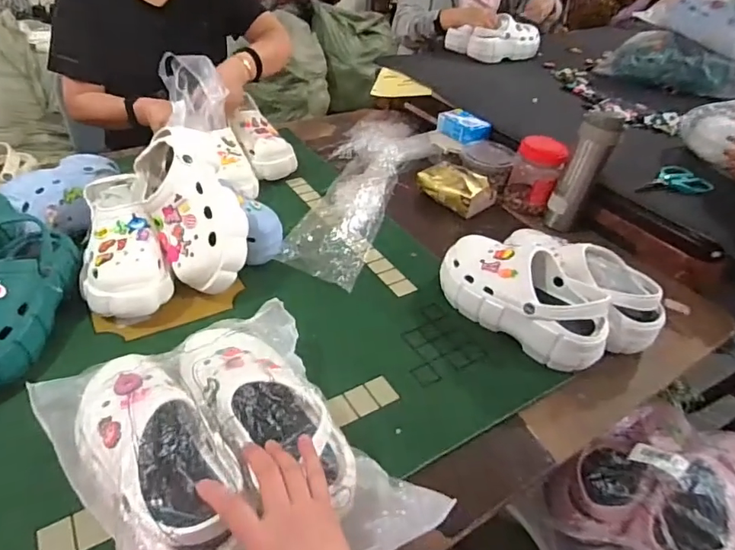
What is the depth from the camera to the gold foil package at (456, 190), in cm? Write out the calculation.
Edge pixels: (424, 168), (490, 206)
Real span parallel to the image plane ≈ 15.8 cm
Apparent span = √((490 - 424)² + (206 - 168)²) = 76 px
Focal length ≈ 490 px
Distance = focal length · real span / apparent span = 490 · 15.8 / 76 = 101.9 cm
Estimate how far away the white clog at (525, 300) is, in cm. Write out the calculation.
Edge pixels: (447, 250), (605, 350)
Real span parallel to the image plane ≈ 27.3 cm
Apparent span = √((605 - 447)² + (350 - 250)²) = 187 px
Distance = focal length · real span / apparent span = 490 · 27.3 / 187 = 71.5 cm
